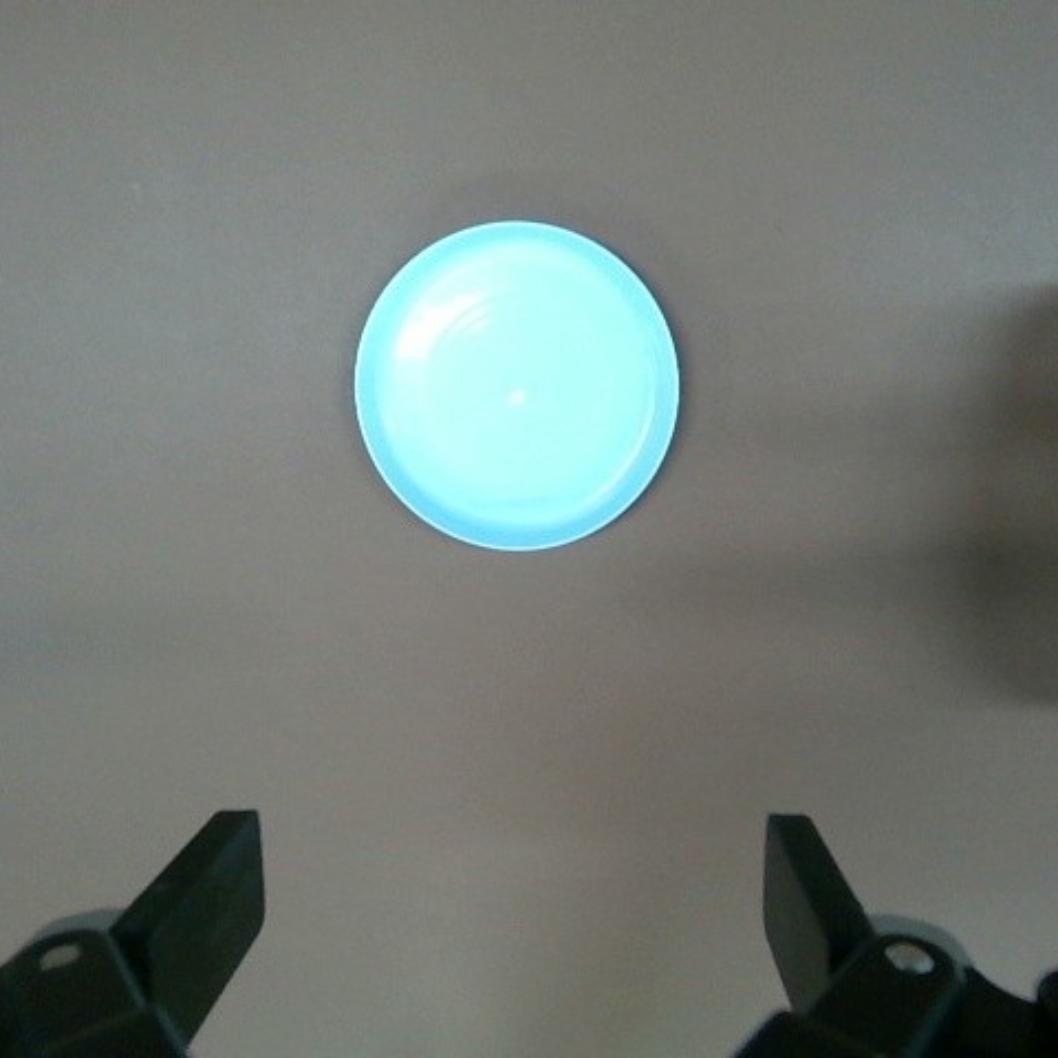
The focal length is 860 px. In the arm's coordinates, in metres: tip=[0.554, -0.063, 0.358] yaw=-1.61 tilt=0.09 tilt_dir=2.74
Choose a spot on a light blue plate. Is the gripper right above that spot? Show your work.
Light blue plate: pixel (519, 362)
Spot straight below the gripper: (567, 543)
Error right in the image ≈ -0.025 m
Error up in the image ≈ 0.105 m
Image right, in the arm's axes = (cos(yaw), sin(yaw)) = (cos(-1.61), sin(-1.61)) = (-0.039, -0.999)
Image up, in the arm's axes = (-sin(yaw), cos(yaw)) = (0.999, -0.039)
Move = error right × image right + error up × image up = -0.025 × (-0.039, -0.999) + 0.105 × (0.999, -0.039) = (0.106, 0.021) m
New position = tip + move = (0.554, -0.063) + (0.106, 0.021) = (0.660, -0.042) m
Length of the move = √(0.106² + 0.021²) = 0.108 m
Lined up (within 0.02 m)? 0.108 ≥ 0.02, so no
